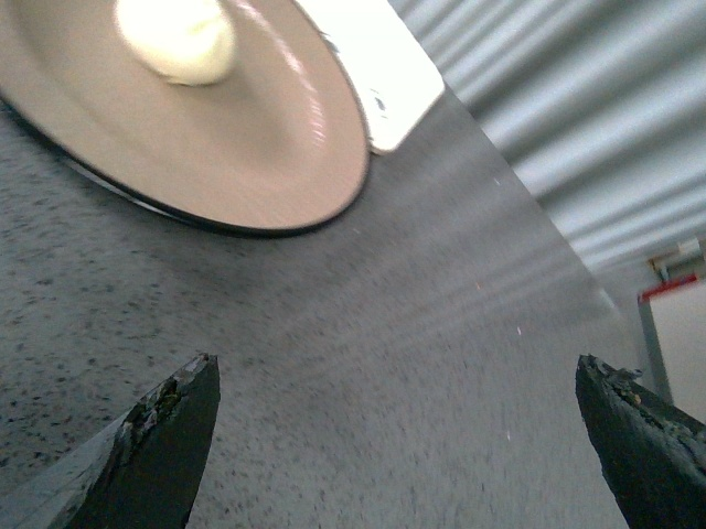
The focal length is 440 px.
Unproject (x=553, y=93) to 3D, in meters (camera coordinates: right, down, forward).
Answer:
(0.267, -0.237, 0.584)

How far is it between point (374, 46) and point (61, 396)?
18.30 inches

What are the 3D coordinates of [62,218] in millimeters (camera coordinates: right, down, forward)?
(-124, -22, 186)

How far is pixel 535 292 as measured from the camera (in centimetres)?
52.0

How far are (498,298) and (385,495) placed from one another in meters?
0.26

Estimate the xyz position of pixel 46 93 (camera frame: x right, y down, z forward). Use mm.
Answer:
(-111, -64, 158)

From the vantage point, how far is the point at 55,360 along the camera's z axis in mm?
162

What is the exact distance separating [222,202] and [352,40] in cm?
34.7

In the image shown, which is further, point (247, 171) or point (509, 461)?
point (509, 461)

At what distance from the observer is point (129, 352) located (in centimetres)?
18.2

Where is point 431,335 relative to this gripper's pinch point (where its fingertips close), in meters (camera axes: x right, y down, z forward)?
(0.052, 0.028, 0.237)

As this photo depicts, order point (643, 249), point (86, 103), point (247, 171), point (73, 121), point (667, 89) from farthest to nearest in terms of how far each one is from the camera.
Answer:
point (643, 249)
point (667, 89)
point (247, 171)
point (86, 103)
point (73, 121)

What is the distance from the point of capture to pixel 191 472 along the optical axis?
0.283ft

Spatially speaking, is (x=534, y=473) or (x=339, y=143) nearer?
(x=339, y=143)

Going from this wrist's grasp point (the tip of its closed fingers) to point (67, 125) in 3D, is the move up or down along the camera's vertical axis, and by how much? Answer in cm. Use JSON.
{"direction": "up", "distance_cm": 7.5}

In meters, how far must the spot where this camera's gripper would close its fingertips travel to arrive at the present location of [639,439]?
0.05

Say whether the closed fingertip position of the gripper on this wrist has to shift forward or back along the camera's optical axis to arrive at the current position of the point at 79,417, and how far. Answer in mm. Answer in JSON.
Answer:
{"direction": "forward", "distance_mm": 60}

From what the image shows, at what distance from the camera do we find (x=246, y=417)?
205mm

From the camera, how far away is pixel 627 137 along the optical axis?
58.3cm

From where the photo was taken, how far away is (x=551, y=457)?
0.38 m

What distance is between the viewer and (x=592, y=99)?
588mm

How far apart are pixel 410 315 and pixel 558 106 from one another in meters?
0.44

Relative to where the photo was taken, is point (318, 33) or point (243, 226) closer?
point (243, 226)

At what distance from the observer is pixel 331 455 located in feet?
0.75

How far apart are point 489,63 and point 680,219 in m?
0.35

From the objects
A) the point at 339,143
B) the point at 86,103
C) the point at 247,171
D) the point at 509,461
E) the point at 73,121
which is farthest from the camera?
the point at 509,461

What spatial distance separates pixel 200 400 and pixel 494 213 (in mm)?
508
